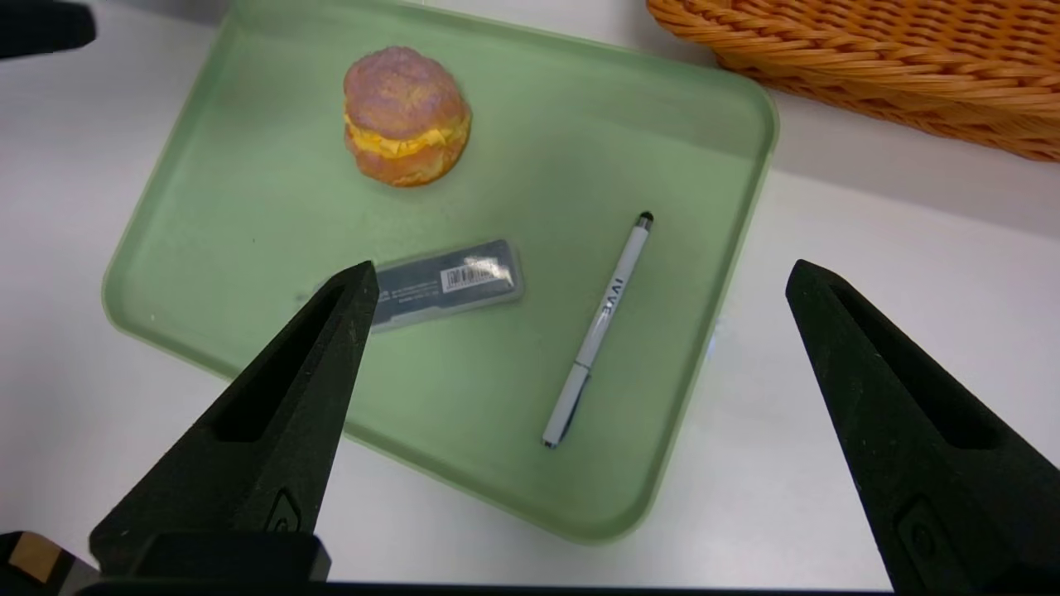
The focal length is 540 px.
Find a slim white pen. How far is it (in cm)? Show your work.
Position in the image: (565, 408)
Edge pixels: (549, 447), (647, 212)
Size in the image = sqrt((647 - 549)^2 + (447 - 212)^2) = 255 px
Physical size ≈ 14.0 cm
Depth = focal length * physical size / size in the image = 540 * 14.0 / 255 = 29.6 cm
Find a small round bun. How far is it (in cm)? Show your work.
Position in the image: (407, 106)
Edge pixels: (406, 47), (408, 185)
Size in the image = sqrt((408 - 406)^2 + (185 - 47)^2) = 138 px
Physical size ≈ 7.5 cm
Depth = focal length * physical size / size in the image = 540 * 7.5 / 138 = 29.3 cm
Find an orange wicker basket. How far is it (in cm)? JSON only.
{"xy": [937, 64], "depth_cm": 20.8}
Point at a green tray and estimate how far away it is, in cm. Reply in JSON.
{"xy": [619, 133], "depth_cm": 31.8}
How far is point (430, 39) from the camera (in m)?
0.356
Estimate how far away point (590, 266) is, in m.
0.307
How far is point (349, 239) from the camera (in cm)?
34.1
